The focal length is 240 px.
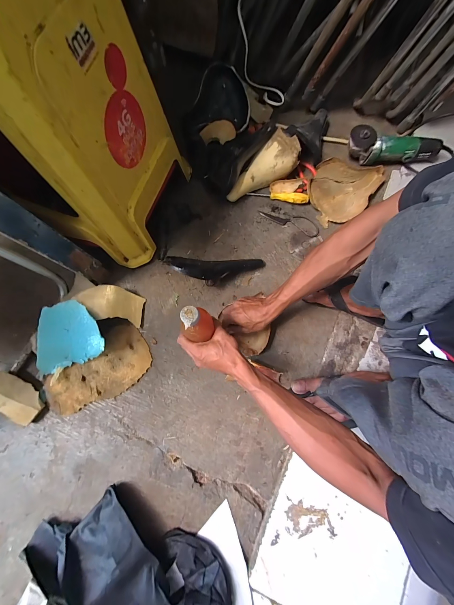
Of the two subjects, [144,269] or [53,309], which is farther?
[144,269]

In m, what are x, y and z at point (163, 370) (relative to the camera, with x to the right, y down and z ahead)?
(-0.163, 0.173, 0.604)

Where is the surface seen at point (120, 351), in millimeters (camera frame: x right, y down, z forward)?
(-273, 126, 601)

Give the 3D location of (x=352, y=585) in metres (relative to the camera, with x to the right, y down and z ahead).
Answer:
(0.259, 0.587, 0.500)

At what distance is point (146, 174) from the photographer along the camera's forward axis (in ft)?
1.719

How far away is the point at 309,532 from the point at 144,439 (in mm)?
414

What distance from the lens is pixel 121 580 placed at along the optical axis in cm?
44.9

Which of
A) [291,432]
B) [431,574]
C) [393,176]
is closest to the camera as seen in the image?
[431,574]

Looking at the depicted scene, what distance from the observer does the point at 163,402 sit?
586 mm

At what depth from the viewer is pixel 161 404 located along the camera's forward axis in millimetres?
585

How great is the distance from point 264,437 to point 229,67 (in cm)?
100.7

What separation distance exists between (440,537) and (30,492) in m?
0.756

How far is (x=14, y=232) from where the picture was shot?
381 millimetres

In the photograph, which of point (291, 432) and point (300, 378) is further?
point (300, 378)

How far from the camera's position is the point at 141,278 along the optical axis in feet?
2.148

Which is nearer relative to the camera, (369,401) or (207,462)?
(369,401)

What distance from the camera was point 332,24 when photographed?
0.590m

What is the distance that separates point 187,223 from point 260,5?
1.910ft

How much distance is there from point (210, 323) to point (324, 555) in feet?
1.807

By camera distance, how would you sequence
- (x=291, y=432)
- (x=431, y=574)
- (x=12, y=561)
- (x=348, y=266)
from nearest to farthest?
1. (x=431, y=574)
2. (x=291, y=432)
3. (x=348, y=266)
4. (x=12, y=561)

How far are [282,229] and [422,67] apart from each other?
0.540 meters

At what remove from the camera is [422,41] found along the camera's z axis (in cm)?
60.6

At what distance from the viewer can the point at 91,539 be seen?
481mm
